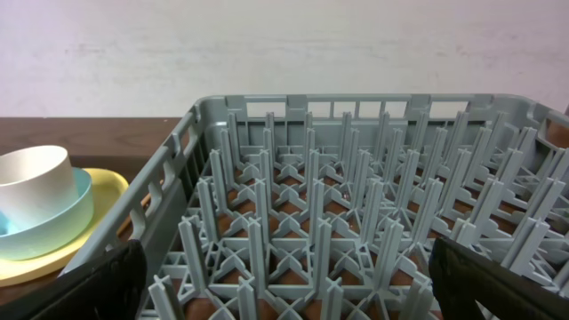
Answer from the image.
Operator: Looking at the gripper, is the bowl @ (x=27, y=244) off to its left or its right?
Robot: left
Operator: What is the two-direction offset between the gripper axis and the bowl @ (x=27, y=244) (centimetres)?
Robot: 24.9 left; 12.0 down
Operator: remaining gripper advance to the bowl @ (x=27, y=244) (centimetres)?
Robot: 14.5
